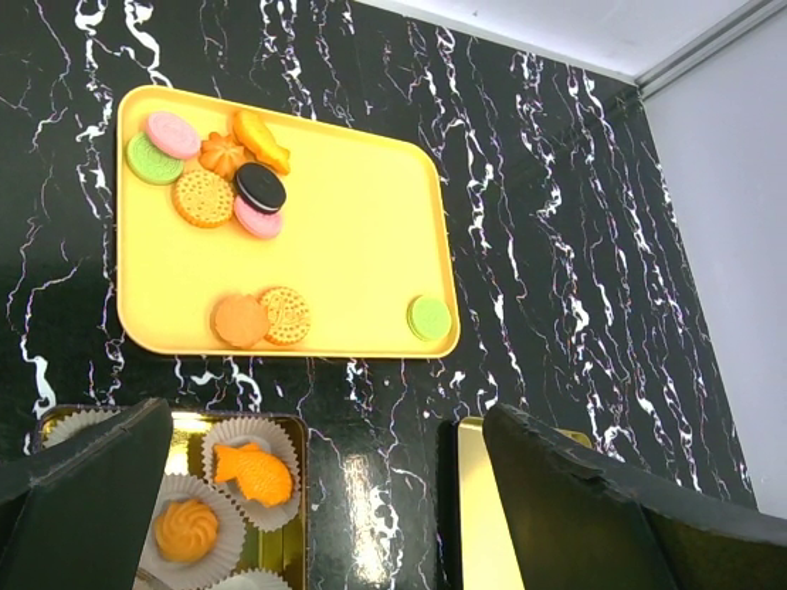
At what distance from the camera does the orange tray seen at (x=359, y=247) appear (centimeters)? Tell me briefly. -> Estimated at 51.0 cm.
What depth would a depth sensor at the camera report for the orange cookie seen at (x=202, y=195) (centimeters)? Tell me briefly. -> 43.6 cm or so.
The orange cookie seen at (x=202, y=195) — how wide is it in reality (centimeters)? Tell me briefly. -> 4.8 cm or so.
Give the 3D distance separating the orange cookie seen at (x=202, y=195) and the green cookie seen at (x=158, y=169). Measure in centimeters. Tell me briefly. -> roughly 3.8 cm
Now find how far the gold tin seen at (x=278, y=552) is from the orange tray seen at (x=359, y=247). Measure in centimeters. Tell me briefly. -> Approximately 27.3 cm.
